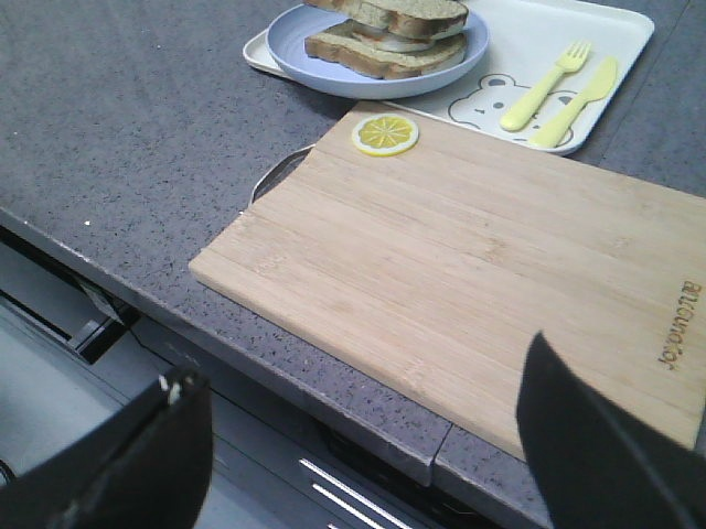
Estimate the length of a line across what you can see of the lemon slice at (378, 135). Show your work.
Actual span ≈ 5.8 cm
Opposite edges: (352, 135), (418, 135)
Span in pixels = 418 - 352 = 66 px
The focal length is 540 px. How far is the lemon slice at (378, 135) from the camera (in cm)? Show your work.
Distance = focal length * actual span / span in pixels = 540 * 5.8 / 66 = 47.5 cm
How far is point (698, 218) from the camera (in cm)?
38.3
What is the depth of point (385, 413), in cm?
32.7
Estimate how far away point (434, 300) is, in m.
0.360
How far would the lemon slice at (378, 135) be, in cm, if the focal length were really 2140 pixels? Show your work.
Distance = focal length * actual span / span in pixels = 2140 * 5.8 / 66 = 188.1 cm
